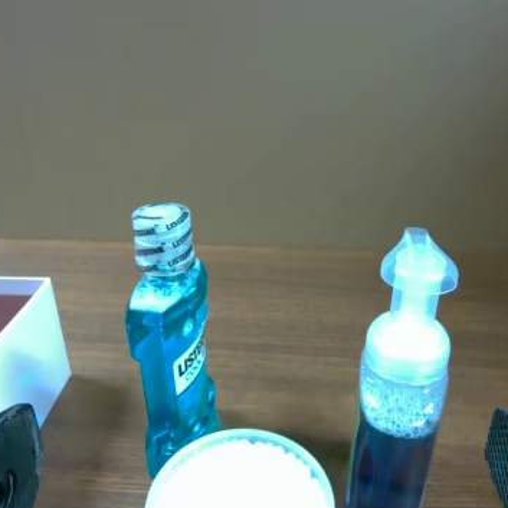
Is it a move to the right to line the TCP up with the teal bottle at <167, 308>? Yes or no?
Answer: no
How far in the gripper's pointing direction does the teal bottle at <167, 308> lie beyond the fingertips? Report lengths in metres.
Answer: ~0.139 m
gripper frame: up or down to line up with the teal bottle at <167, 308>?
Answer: down
